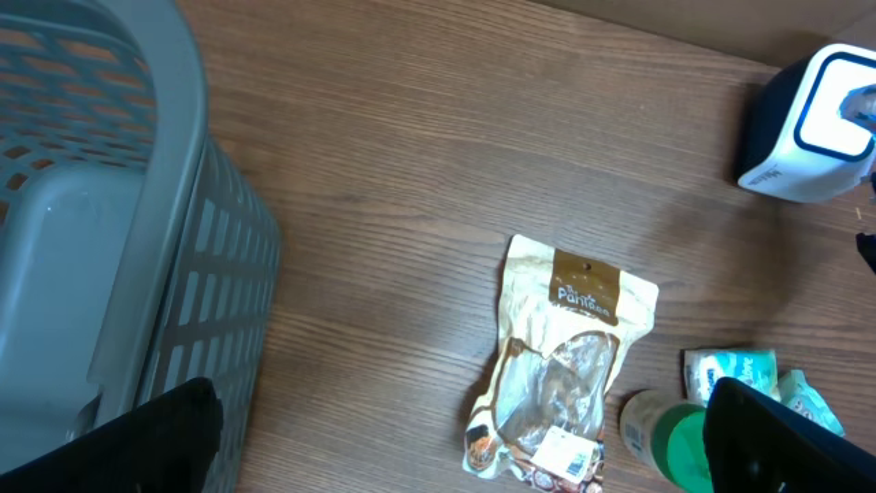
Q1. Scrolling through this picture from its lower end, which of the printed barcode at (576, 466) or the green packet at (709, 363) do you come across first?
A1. the printed barcode

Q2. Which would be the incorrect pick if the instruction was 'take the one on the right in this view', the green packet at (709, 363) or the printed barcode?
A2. the printed barcode

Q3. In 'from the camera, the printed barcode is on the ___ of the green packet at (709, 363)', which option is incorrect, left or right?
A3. right

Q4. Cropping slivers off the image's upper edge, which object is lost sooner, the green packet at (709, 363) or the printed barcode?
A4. the green packet

